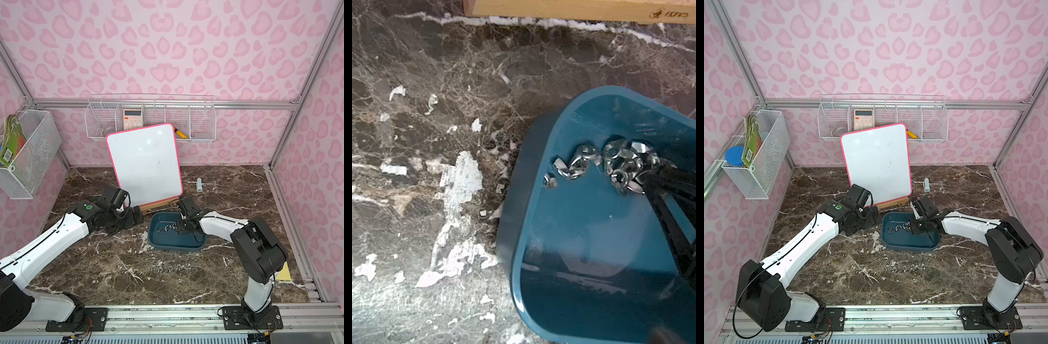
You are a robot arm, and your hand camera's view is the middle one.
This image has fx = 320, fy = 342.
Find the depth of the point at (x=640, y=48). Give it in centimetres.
I'd estimate 29.4 cm.

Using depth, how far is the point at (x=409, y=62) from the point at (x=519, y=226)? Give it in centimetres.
Best guess: 12.9 cm.

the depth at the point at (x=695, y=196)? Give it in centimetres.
I'd estimate 25.6 cm.

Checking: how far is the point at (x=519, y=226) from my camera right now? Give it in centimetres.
19.6 cm, roughly.

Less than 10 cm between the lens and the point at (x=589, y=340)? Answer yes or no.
no

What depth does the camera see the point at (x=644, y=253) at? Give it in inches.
Around 12.8 in.

